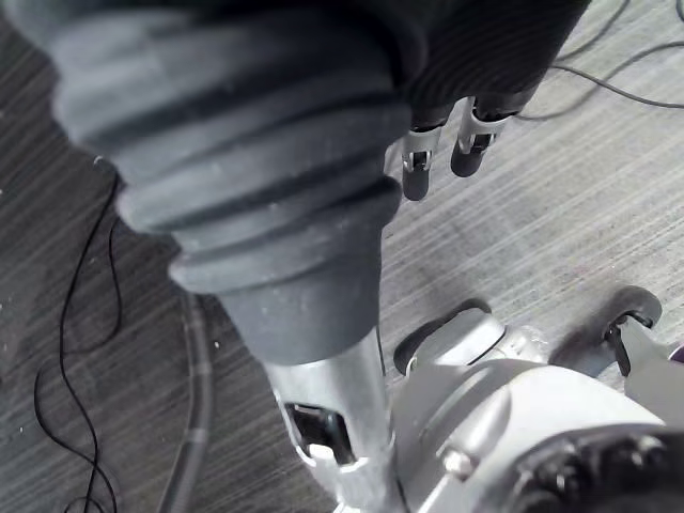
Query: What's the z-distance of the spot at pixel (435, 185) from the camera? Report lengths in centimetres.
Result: 57.9 cm.
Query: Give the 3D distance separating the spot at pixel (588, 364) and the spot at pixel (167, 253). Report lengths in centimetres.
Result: 79.1 cm.
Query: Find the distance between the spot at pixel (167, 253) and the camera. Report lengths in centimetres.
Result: 64.4 cm.
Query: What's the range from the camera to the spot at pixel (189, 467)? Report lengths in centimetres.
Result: 62.2 cm.
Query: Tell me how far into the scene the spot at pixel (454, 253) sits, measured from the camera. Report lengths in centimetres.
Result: 57.2 cm.
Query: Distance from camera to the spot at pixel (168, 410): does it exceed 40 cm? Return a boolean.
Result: True
